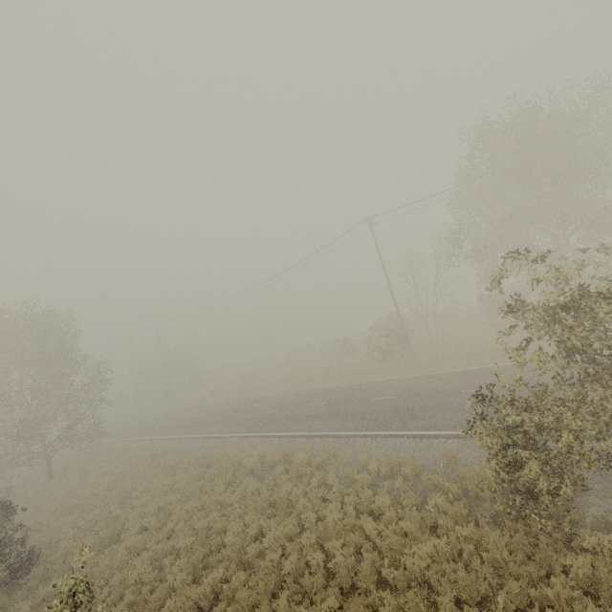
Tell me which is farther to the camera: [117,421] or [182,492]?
[117,421]

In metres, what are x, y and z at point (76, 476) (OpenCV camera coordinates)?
(-17.61, 13.13, 23.53)

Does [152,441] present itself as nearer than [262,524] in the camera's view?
No

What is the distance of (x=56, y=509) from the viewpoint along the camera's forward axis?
58.1 ft

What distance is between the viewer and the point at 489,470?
6.92 meters

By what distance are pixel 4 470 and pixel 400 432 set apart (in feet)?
96.6

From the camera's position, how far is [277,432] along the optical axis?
1823 cm

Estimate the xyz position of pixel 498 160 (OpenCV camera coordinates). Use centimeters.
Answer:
(1135, -859, 1803)

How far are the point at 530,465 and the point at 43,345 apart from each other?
99.4ft

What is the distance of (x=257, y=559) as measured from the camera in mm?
8891

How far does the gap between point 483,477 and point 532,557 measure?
2678mm

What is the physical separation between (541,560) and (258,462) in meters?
11.9

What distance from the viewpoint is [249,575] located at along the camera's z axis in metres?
8.92

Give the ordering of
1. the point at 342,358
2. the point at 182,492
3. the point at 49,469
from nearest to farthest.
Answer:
the point at 182,492 → the point at 49,469 → the point at 342,358

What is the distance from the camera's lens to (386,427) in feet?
46.6

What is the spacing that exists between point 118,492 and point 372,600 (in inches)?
663

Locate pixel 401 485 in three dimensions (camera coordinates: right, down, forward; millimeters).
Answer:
(3002, 5658, 9656)

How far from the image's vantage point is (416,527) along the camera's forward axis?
8.12m

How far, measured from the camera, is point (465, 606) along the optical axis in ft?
18.7

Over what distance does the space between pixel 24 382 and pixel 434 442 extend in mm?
27312

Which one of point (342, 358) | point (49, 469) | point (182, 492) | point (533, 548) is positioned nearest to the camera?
point (533, 548)

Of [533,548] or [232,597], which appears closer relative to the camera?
[533,548]

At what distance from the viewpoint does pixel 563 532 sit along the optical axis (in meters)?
6.63
